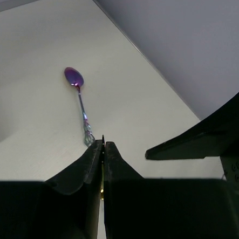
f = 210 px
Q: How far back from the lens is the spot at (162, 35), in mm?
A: About 627 mm
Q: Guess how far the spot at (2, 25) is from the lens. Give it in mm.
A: About 455 mm
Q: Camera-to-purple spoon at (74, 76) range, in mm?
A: About 477 mm
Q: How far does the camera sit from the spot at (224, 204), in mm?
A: About 32 mm
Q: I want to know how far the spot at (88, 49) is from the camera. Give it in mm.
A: About 550 mm
